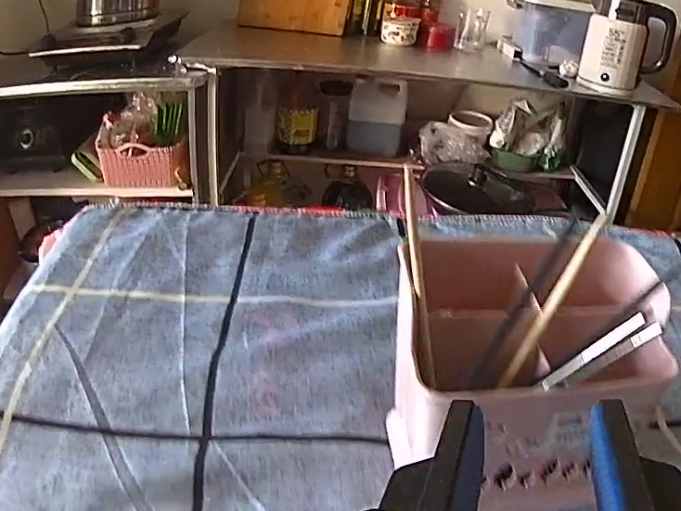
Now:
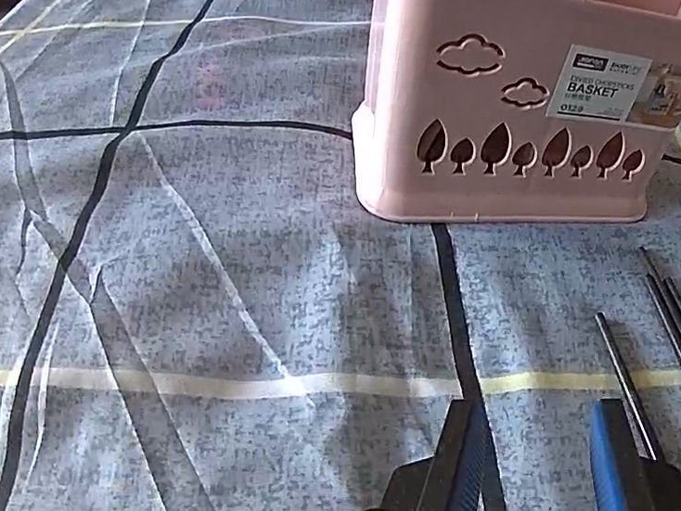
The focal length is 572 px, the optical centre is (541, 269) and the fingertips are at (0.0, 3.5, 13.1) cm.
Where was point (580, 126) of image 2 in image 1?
[565, 455]
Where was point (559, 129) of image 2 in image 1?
[550, 459]
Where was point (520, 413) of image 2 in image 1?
out of view
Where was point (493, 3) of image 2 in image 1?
[494, 409]
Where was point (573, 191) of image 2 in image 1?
[565, 488]
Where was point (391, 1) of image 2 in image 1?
[417, 402]
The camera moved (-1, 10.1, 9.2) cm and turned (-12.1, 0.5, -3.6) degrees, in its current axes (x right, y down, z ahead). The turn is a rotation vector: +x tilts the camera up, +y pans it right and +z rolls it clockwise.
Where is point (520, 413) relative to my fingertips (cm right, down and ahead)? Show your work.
Same point in image 1: out of view, so can't triangulate
Estimated depth ≈ 19.0 cm
Right of the camera = (x - centre x) · depth / focal length = (520 - 541) · 19.0 / 572 = -0.7 cm
Down from the camera = (y - centre y) · depth / focal length = (413 - 269) · 19.0 / 572 = 4.8 cm
From the fingertips = (right, down, depth) - fingertips = (-0.7, 4.8, 19.0) - (0.0, 3.5, 13.1) = (-0.7, 1.3, 5.9) cm
Between the fingers? no
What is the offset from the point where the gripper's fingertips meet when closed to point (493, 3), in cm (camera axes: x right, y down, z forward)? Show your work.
Same point in image 1: (494, 409)
Lens distortion: too large to triangulate
Estimated depth ≈ 18.8 cm
Right of the camera ≈ -1.7 cm
Down from the camera ≈ -9.5 cm
From the fingertips = (right, down, depth) - fingertips = (-1.7, -9.5, 18.8) - (0.0, 3.5, 13.1) = (-1.7, -13.0, 5.7) cm
Between the fingers? no
